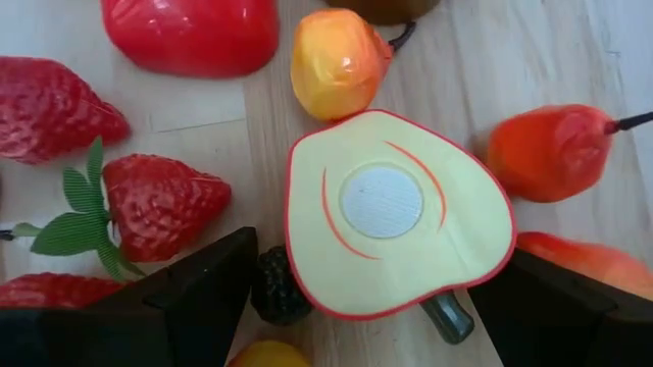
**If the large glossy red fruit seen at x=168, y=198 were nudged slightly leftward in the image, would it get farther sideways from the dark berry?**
yes

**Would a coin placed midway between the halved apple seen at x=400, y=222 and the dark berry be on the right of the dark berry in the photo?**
yes

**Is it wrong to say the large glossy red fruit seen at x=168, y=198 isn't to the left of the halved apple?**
yes

